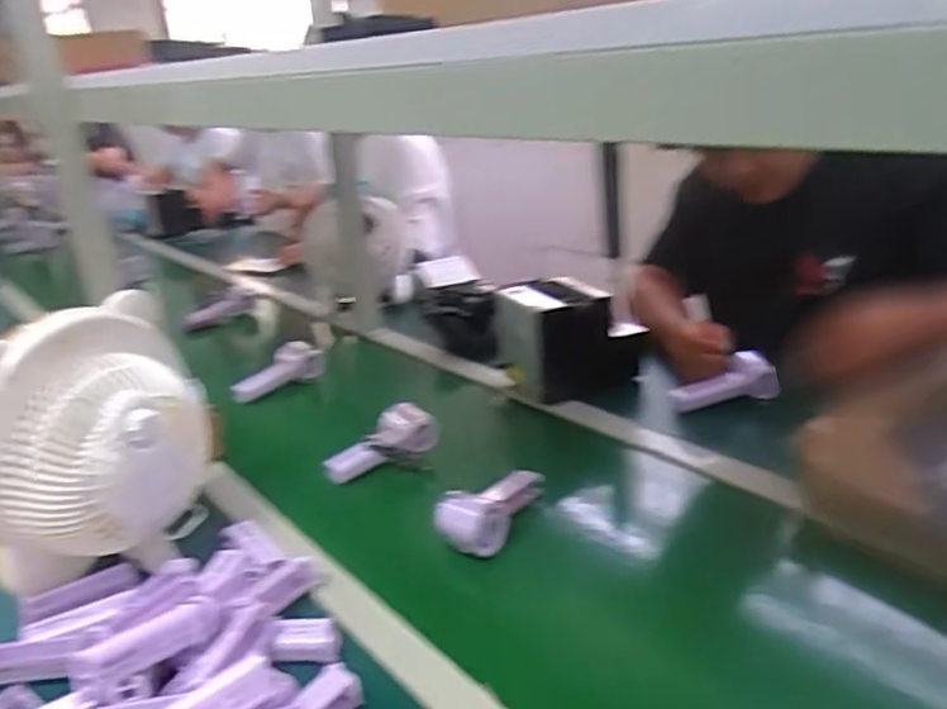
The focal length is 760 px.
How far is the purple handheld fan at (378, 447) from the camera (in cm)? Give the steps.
Opposite edges: (336, 484), (423, 409)
Real span ≈ 14.8 cm
Apparent span = √((423 - 336)² + (484 - 409)²) = 115 px
Distance from the camera = focal length · real span / apparent span = 760 · 14.8 / 115 = 97.8 cm
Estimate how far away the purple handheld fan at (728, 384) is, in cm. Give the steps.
Opposite edges: (668, 392), (777, 374)
Real span ≈ 15.1 cm
Apparent span = √((777 - 668)² + (392 - 374)²) = 110 px
Distance from the camera = focal length · real span / apparent span = 760 · 15.1 / 110 = 104.3 cm
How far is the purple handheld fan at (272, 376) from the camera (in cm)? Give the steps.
Opposite edges: (231, 387), (324, 352)
Real span ≈ 16.5 cm
Apparent span = √((324 - 231)² + (387 - 352)²) = 99 px
Distance from the camera = focal length · real span / apparent span = 760 · 16.5 / 99 = 126.7 cm
